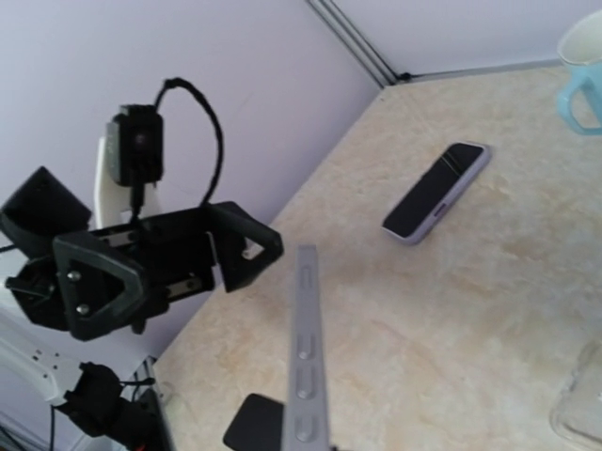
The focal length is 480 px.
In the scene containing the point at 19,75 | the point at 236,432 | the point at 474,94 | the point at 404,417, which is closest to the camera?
the point at 404,417

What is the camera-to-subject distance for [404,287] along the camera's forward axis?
1.661 ft

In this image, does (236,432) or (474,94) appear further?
(474,94)

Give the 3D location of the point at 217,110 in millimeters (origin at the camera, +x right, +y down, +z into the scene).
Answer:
(-143, -211, 856)

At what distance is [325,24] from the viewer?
0.909 meters

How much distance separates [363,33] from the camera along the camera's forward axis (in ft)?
2.969

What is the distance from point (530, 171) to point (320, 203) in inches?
14.94

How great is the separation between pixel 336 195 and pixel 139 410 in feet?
1.477

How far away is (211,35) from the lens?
82.4 cm

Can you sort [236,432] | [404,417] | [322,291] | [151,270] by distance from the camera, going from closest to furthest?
[151,270]
[404,417]
[236,432]
[322,291]

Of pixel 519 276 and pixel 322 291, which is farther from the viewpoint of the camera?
pixel 322 291

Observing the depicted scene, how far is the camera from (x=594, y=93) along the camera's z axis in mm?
358

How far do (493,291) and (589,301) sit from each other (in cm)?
9.3

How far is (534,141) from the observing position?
50.1cm

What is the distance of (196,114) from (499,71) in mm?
515

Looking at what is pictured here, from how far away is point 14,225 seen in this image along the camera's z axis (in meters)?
0.336

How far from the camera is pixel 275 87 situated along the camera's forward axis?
892 millimetres

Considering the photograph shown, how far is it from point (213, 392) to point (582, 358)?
0.480 m

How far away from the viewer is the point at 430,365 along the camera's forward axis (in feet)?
1.353

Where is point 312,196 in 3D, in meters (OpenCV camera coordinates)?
(0.028, -0.051, 0.834)

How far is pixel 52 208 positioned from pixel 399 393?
0.333 meters

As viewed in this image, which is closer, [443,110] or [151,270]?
[151,270]

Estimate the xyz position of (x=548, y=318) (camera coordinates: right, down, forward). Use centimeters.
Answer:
(20.2, 7.4, 35.3)
